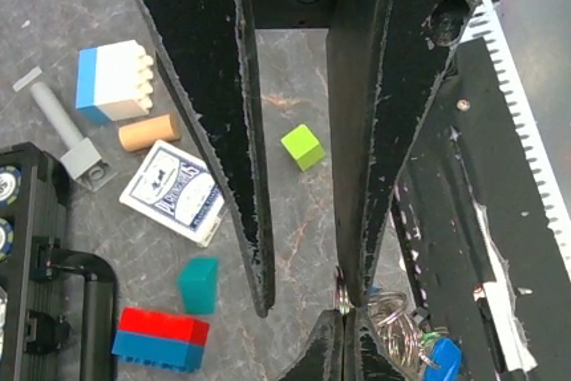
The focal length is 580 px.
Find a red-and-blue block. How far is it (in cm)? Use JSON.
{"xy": [161, 339], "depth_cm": 45.1}
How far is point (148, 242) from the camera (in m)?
0.51
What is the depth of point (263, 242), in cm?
13.1
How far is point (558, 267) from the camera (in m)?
0.44
